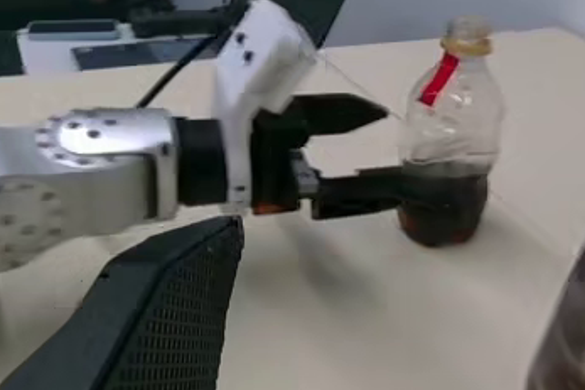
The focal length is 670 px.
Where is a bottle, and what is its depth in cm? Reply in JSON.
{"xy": [449, 140], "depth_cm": 42.3}
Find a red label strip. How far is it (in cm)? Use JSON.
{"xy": [449, 63], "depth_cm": 42.4}
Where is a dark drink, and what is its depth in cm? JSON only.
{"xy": [445, 200], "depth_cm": 43.3}
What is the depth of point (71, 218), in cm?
31.6
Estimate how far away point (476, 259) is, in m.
0.45
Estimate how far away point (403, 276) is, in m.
0.42
